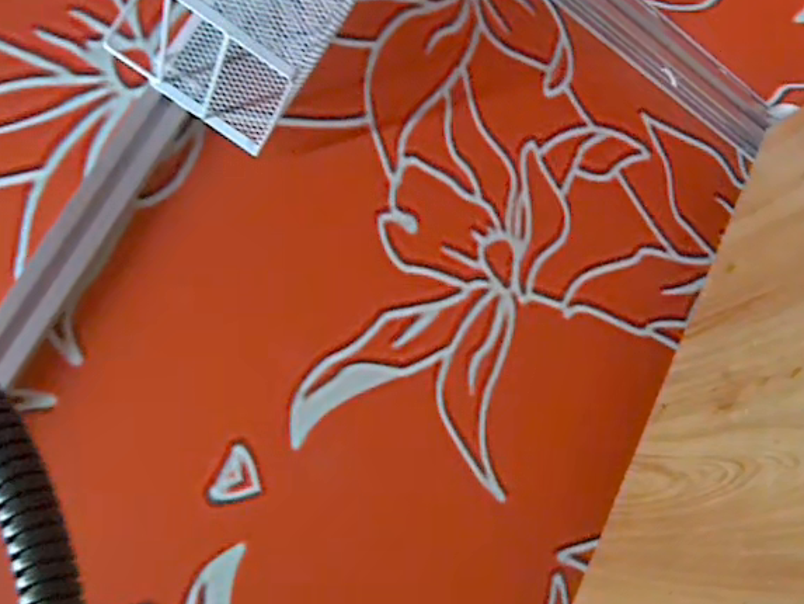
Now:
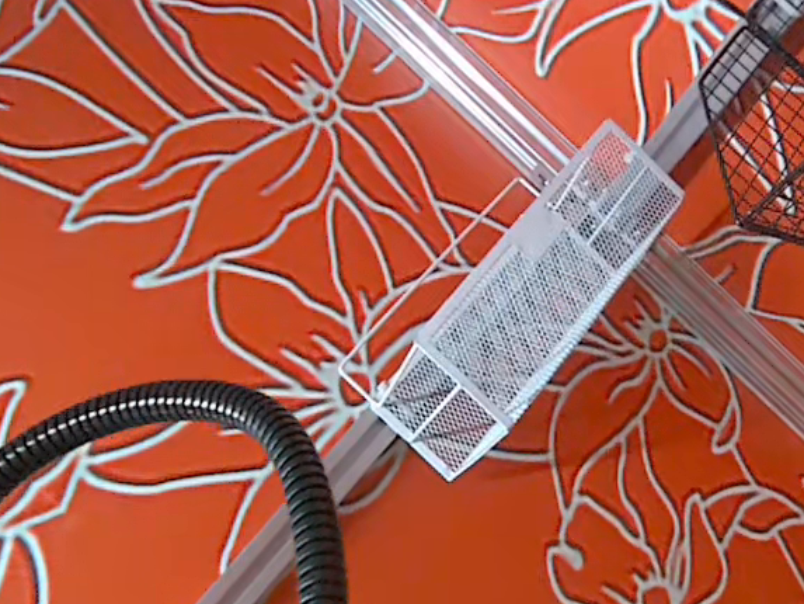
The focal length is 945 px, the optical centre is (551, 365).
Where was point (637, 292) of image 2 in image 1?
out of view
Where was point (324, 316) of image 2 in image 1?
out of view
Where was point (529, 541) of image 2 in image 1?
[358, 211]
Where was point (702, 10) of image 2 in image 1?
out of view
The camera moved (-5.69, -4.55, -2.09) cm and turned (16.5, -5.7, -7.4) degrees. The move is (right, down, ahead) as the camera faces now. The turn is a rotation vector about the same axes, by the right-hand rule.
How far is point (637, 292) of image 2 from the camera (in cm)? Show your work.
Match in image 1: out of view, so can't triangulate
Depth ≈ 89.0 cm
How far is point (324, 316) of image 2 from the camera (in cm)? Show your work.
Match in image 1: out of view, so can't triangulate
Depth ≈ 77.0 cm
